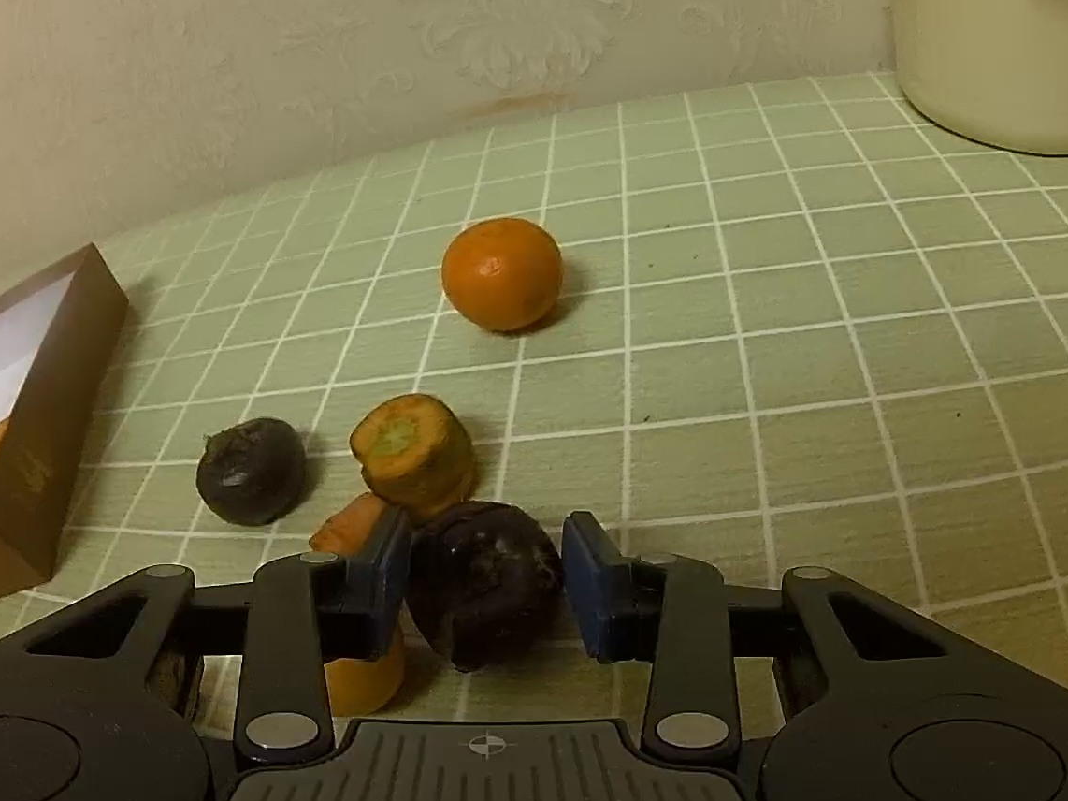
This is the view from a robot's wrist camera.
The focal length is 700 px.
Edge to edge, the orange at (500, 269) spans 1.7 in.
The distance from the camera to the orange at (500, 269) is 9.3 in.
